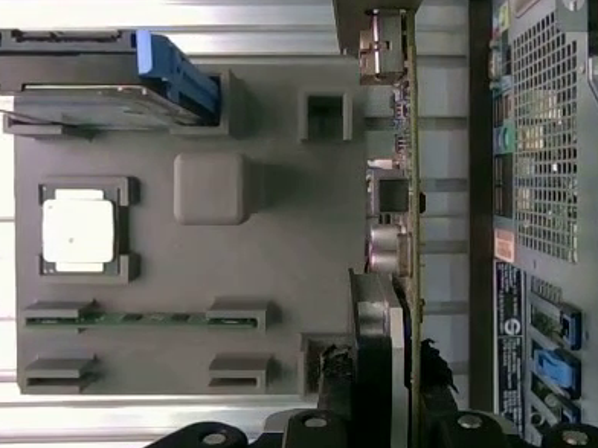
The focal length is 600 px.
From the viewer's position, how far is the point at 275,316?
1.266 ft

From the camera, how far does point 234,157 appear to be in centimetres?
24.0

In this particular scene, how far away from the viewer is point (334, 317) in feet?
1.259

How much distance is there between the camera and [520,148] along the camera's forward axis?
0.307 m

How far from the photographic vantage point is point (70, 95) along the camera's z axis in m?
0.240

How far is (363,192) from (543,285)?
0.132 metres

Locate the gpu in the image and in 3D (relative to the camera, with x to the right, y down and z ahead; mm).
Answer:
(386, 282), at (22, 15, 150)

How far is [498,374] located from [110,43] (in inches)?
11.37

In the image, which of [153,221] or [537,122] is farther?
[153,221]

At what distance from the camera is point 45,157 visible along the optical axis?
1.263 feet

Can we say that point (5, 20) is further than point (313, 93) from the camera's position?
Yes

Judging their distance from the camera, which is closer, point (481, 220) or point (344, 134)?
point (344, 134)

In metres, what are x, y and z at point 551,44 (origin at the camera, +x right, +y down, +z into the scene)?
(0.114, -0.081, 0.259)

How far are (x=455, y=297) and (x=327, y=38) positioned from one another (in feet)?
0.608

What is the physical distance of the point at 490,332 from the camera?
367 millimetres

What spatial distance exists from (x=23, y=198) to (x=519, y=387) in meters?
0.329

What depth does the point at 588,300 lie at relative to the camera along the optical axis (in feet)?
0.745

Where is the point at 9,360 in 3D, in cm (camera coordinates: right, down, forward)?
(-18.4, 8.7, 40.4)
